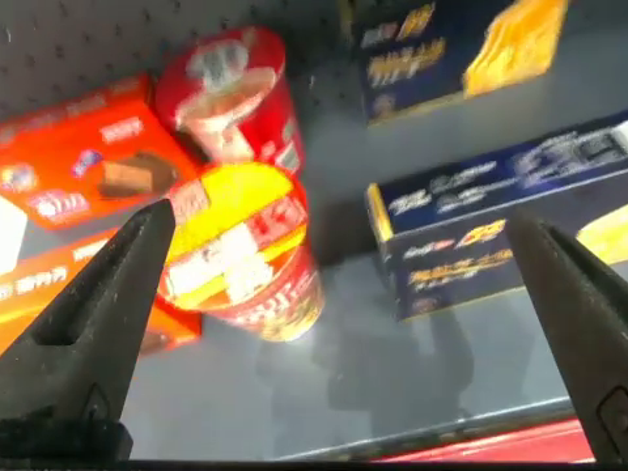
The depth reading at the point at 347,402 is 0.276 meters.
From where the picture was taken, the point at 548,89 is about 0.369 meters away.
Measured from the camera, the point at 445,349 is 0.278 meters away.
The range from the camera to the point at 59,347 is 0.074 meters.
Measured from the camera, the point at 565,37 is 0.396 meters away.
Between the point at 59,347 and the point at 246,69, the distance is 0.271 meters.
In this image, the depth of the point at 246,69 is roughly 0.307 meters.
